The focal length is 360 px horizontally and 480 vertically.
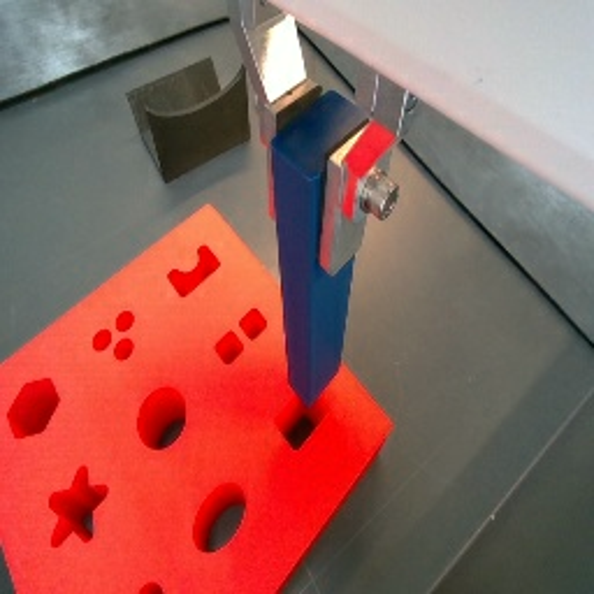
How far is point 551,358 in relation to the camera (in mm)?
343

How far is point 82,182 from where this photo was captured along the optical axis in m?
0.439

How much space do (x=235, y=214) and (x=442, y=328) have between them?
0.789ft

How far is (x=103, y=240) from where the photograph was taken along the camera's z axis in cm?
40.0

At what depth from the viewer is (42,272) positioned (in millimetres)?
379

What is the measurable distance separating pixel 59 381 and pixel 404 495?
10.88 inches

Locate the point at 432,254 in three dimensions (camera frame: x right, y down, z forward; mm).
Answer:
(156, -37, 397)

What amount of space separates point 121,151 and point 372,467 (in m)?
0.411

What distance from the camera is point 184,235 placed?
1.103ft

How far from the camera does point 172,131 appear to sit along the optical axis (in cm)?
40.7

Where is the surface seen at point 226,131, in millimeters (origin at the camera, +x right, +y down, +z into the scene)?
(-79, -157, 449)

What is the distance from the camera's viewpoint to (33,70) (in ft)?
1.651

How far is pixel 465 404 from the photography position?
1.058 ft

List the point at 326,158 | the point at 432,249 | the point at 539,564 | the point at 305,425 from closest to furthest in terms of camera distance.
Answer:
the point at 326,158
the point at 539,564
the point at 305,425
the point at 432,249

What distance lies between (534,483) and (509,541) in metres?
0.053

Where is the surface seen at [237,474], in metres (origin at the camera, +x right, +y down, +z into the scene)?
(-0.035, 0.089, 0.246)

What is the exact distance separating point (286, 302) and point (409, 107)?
97mm

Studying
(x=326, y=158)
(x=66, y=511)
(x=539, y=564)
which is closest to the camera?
(x=326, y=158)

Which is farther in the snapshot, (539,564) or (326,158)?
(539,564)

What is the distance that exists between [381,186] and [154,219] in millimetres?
362

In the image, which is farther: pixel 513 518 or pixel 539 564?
pixel 513 518

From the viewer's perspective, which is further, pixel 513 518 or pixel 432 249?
pixel 432 249

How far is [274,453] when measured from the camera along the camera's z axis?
0.829ft
